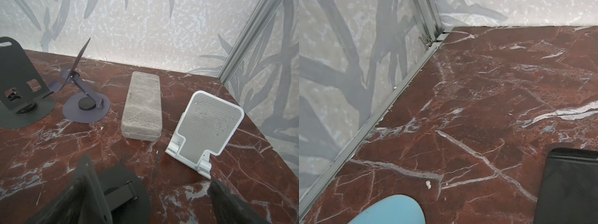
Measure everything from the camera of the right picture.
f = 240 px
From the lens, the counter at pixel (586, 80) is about 10 inches away.
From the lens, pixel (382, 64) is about 17 inches away.
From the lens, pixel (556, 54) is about 12 inches away.
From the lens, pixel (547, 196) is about 7 inches away.
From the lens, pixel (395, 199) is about 9 inches away.
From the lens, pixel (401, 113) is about 12 inches away.
